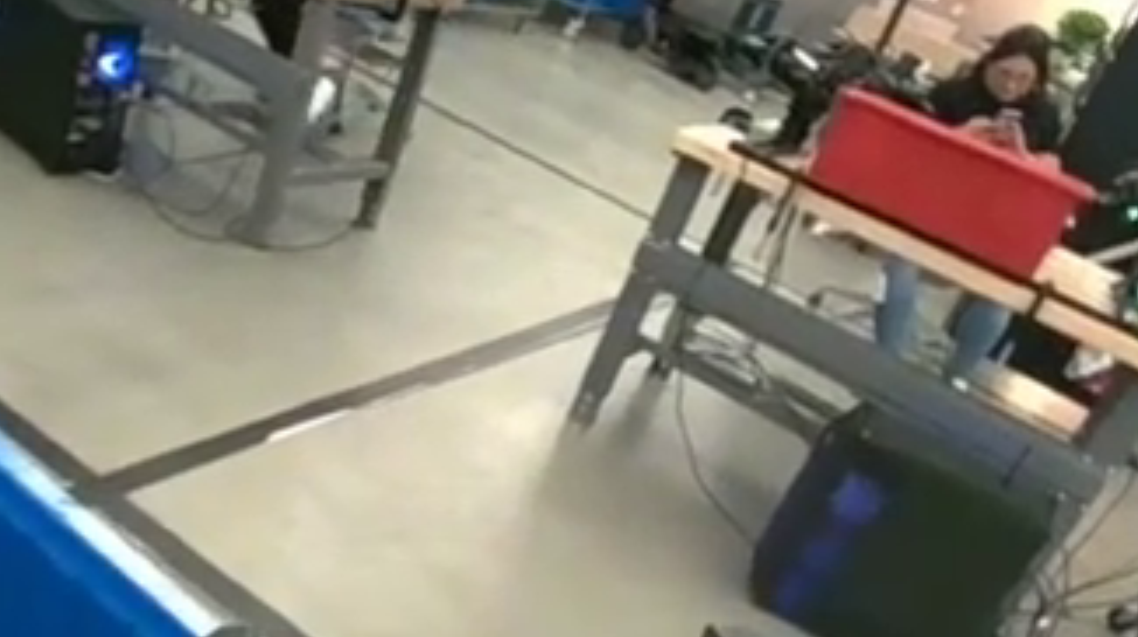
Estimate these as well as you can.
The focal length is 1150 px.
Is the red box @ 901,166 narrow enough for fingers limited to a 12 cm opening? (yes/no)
no
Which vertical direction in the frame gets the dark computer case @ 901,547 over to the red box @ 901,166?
up
